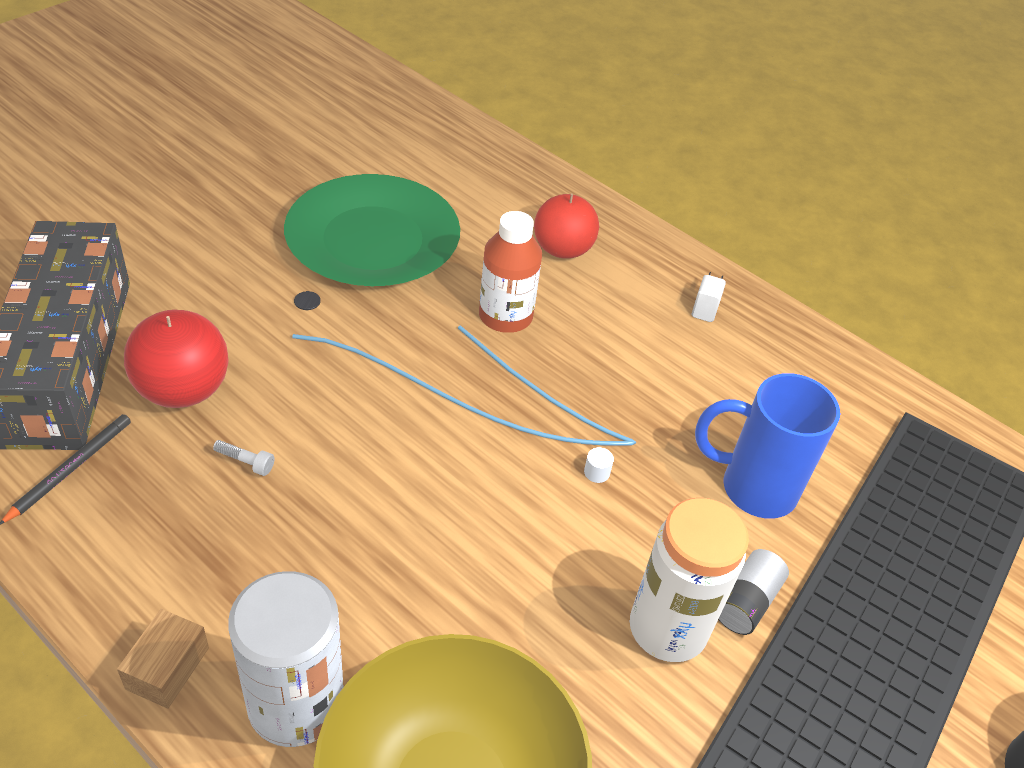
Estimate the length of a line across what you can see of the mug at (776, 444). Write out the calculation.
True span ≈ 9.5 cm
Endpoints: (706, 409), (816, 464)
Apparent span = sqrt((816 - 706)^2 + (464 - 409)^2) = 123 px
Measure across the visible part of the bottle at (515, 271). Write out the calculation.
True span ≈ 5.1 cm
Endpoints: (483, 269), (539, 274)
Apparent span = sqrt((539 - 483)^2 + (274 - 269)^2) = 56 px
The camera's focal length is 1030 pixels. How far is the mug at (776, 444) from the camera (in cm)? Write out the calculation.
Distance from the camera = focal length * true span / apparent span = 1030 * 9.5 / 123 = 79.6 cm
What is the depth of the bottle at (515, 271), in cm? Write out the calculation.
Distance from the camera = focal length * true span / apparent span = 1030 * 5.1 / 56 = 93.8 cm
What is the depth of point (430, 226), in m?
1.07
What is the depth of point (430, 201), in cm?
108.5
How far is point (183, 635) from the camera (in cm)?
71.3
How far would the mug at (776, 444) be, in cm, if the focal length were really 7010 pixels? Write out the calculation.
Distance from the camera = focal length * true span / apparent span = 7010 * 9.5 / 123 = 541.4 cm
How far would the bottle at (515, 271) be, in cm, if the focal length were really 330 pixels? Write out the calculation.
Distance from the camera = focal length * true span / apparent span = 330 * 5.1 / 56 = 30.1 cm
